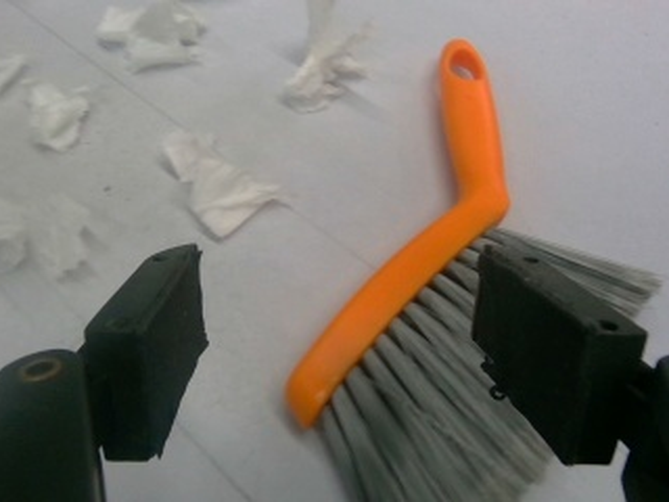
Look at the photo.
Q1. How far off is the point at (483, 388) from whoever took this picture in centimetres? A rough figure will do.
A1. 15

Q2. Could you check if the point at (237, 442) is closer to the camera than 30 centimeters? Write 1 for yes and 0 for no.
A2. 1

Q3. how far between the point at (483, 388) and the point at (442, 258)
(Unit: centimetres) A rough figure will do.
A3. 5

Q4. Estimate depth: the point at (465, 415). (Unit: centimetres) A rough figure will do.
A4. 15

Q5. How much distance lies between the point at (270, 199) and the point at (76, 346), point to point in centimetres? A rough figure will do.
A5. 10

